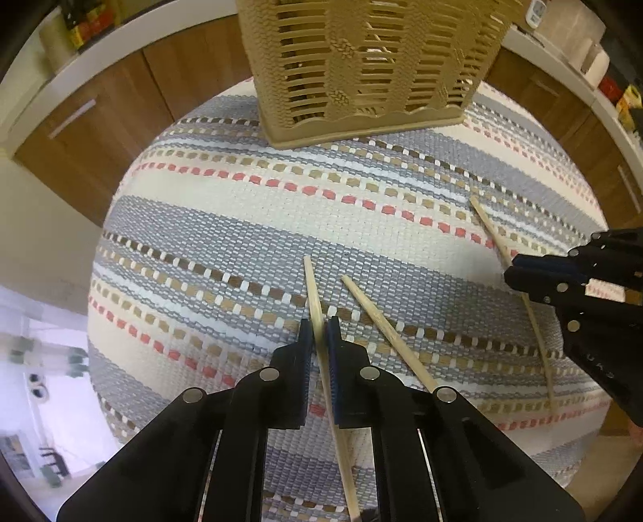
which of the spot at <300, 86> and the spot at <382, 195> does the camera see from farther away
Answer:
spot at <382, 195>
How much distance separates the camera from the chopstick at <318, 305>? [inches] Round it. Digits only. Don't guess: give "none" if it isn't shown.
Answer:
5
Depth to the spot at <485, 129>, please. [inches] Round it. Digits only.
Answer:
7
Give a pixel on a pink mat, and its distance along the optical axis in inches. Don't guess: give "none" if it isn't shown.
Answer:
none
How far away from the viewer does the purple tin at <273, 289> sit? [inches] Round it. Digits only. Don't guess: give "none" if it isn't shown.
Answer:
none
